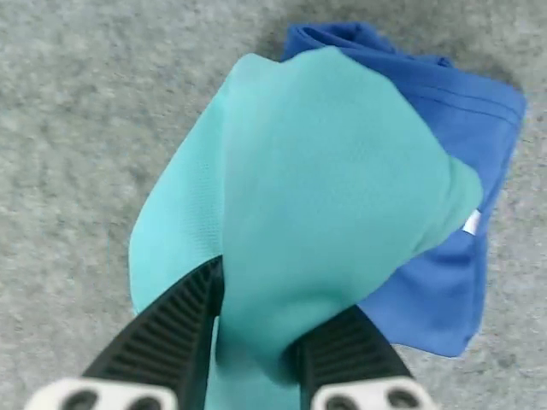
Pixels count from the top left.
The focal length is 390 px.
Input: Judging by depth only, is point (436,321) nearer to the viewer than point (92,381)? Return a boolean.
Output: false
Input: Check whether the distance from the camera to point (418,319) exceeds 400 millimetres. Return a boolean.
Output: false
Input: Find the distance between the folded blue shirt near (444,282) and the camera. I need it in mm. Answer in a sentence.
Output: Its depth is about 223 millimetres.
